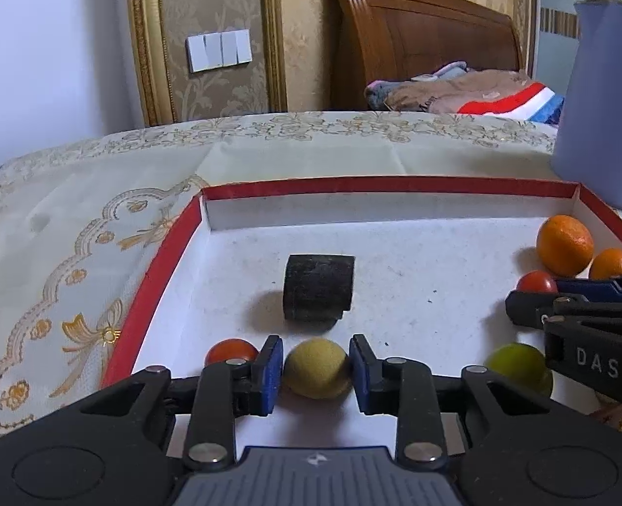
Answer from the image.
Q1. Determine whether the red-rimmed tray at (154, 271) or the yellow ball at (316, 369) is closer to the camera.
A1. The yellow ball

Q2. Could you figure out which of the surface at (288, 444) and the surface at (544, 96) is farther away?
A2. The surface at (544, 96)

Q3. depth from camera for the surface at (169, 75)
A3. About 72.4 centimeters

Q4. Camera distance of the surface at (435, 306)?
A4. About 19.6 centimeters

Q5. which of the surface at (59, 324) and the surface at (329, 89) does the camera see from farther away
A5. The surface at (329, 89)

